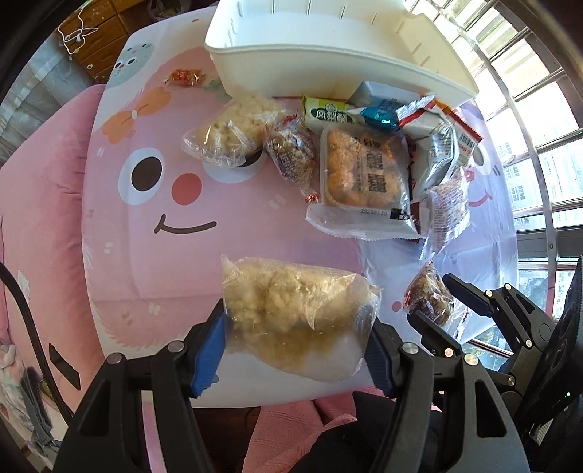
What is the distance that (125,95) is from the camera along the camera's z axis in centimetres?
21.4

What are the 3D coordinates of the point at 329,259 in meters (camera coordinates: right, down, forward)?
(0.041, 0.013, 0.229)

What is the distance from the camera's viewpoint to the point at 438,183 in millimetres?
195

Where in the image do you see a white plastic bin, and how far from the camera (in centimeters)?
[328,61], 16.2 centimeters

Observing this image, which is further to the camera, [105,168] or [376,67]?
[105,168]

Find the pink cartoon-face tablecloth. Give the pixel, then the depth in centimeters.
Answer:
(204, 233), 22.0 centimeters

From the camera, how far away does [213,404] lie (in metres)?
0.213

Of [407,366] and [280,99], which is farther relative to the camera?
[280,99]

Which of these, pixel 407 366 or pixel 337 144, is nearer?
pixel 407 366

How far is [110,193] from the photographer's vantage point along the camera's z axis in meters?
0.211

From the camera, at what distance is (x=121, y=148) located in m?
0.213

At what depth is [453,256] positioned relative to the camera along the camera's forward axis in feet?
0.799

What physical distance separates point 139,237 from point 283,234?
0.541ft

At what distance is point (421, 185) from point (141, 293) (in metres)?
0.329

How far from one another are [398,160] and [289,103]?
144mm

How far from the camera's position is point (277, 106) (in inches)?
7.85

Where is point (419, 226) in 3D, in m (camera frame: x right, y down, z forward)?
(0.144, -0.022, 0.220)

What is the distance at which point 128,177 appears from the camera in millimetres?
214

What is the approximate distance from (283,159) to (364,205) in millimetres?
90
